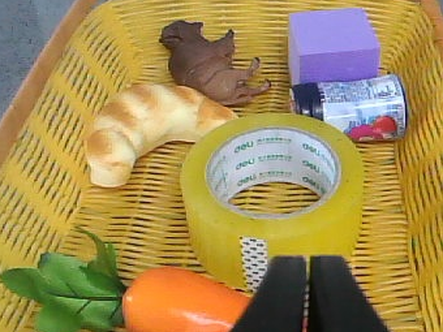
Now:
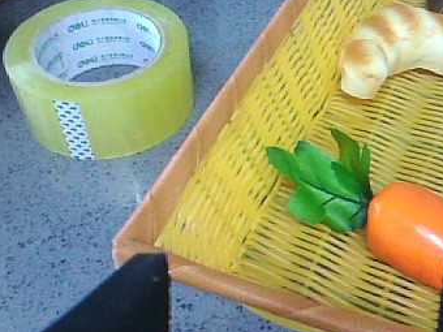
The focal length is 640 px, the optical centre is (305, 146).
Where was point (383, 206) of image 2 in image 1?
[136, 298]
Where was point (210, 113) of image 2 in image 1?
out of view
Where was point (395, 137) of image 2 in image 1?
[156, 215]
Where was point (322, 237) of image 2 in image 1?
out of view
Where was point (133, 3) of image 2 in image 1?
out of view
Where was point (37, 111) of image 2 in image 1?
out of view
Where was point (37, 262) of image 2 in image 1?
out of view
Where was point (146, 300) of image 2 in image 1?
on the gripper
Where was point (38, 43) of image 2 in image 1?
out of view
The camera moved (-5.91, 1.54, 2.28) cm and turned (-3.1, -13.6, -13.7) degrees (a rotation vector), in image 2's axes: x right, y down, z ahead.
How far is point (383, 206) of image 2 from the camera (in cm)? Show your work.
Same point in image 1: (136, 298)
Lens distortion: small
Corrected for the turn = (136, 298) rotated by (3.1, 13.6, 13.7) degrees = (266, 232)
Disparity in x = 266 − 383 = -117 px
Pixels from centre = 266 − 305 = -39 px
Depth = (focal length × move right − pixels from centre × move ahead) / disparity = (640 × (-5.91) − (-39) × 2.28) / (-117) = (-3782.4 − (-88.92)) / (-117) = -3693.48 / (-117) = 31.6 cm
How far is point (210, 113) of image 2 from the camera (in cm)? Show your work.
Same point in image 1: out of view, so can't triangulate
Depth ≈ 31.0 cm
